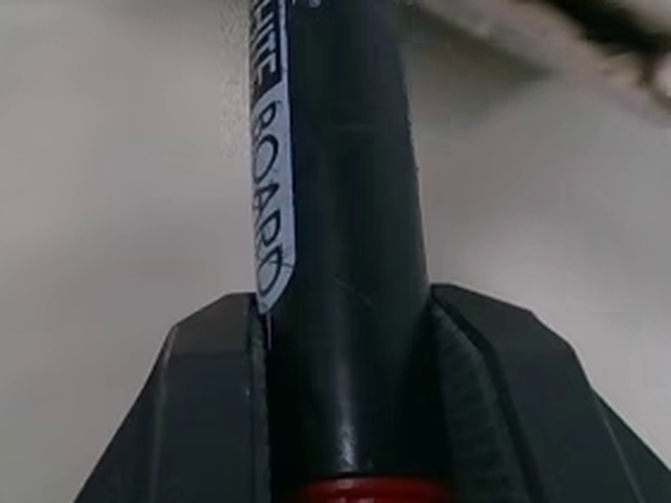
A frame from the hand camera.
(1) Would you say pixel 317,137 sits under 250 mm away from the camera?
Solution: yep
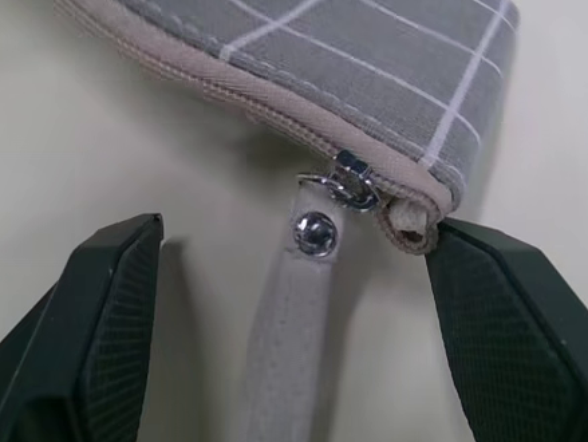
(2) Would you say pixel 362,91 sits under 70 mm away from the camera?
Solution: nope
